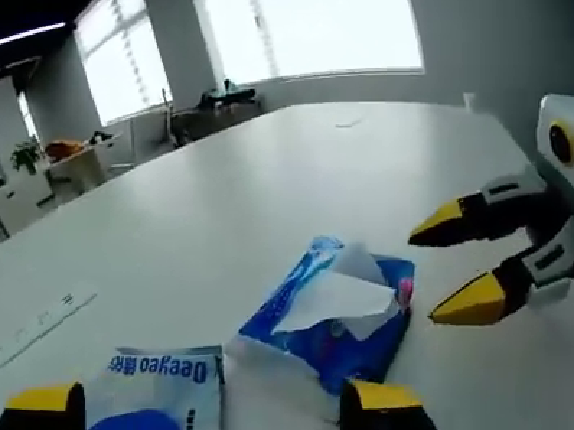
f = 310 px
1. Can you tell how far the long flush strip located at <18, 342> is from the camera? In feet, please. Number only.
0.8
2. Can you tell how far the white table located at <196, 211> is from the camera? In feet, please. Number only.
1.7
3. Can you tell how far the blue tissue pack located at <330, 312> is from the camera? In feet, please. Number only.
0.5
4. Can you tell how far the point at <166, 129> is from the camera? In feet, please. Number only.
8.5
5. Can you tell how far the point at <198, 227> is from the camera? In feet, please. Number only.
1.5
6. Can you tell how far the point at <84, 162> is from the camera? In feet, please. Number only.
8.9
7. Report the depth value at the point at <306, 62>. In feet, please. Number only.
7.0
